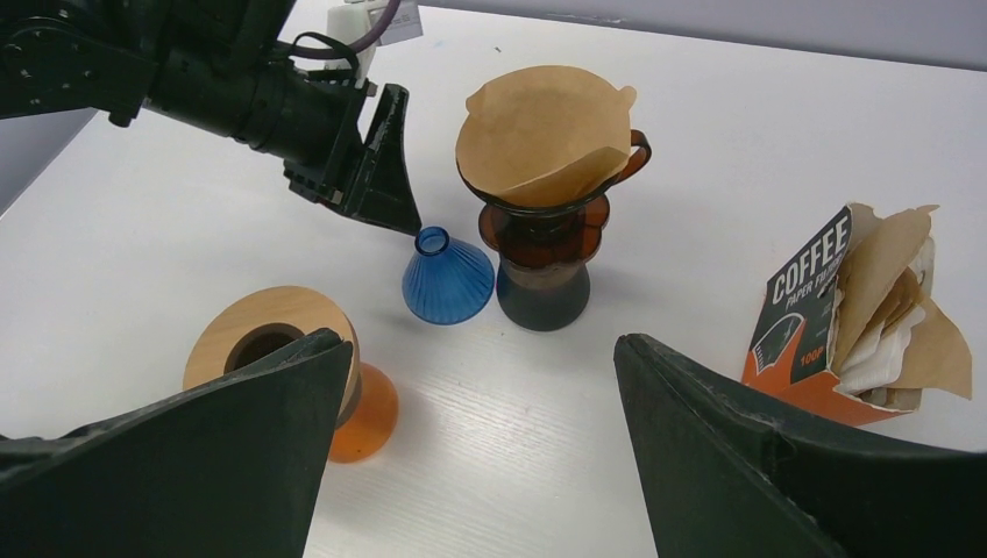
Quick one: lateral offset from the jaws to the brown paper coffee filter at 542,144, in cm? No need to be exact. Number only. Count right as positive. +4
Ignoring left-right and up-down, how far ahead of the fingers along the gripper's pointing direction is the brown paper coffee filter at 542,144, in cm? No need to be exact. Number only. 21
